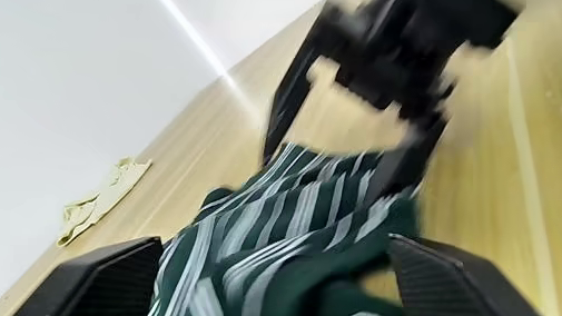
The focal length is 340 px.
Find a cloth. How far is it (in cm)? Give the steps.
Position in the image: (82, 213)
Edge pixels: (61, 230), (141, 164)
Apparent size = √((141 - 61)² + (230 - 164)²) = 104 px
Physical size ≈ 20.0 cm
Distance = focal length × physical size / apparent size = 340 × 20.0 / 104 = 65.4 cm
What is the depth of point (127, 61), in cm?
85.1
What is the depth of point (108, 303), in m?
0.072
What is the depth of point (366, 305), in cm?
15.5
